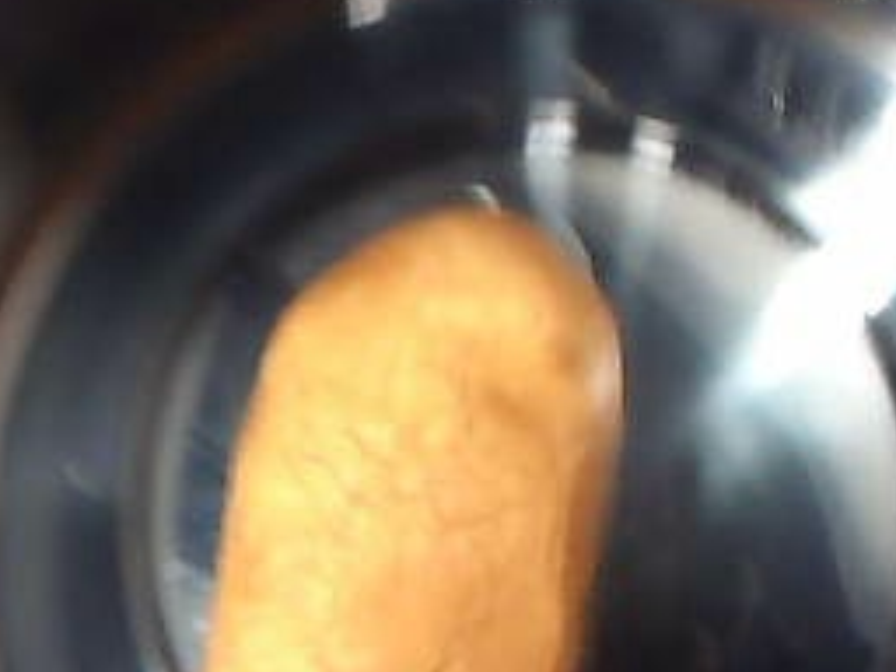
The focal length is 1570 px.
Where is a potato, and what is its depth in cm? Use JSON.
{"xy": [418, 533], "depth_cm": 19.8}
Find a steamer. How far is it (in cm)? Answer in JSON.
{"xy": [768, 558], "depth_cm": 26.8}
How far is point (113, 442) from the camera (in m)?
0.27
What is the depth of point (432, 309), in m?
0.21
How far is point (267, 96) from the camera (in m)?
0.27
